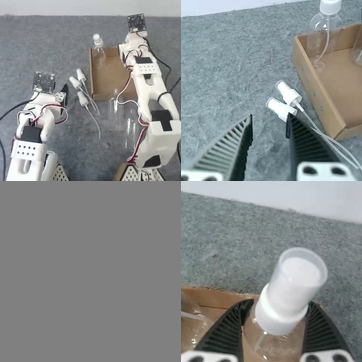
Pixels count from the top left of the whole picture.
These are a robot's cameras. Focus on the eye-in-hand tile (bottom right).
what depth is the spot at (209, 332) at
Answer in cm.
approx. 8.9 cm
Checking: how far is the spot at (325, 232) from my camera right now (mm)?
approx. 357 mm
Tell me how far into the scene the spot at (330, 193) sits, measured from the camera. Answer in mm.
approx. 327 mm
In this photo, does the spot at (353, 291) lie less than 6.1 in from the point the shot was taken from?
no
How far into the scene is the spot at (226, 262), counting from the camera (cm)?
approx. 31.3 cm
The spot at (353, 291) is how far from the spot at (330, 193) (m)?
approx. 0.192 m
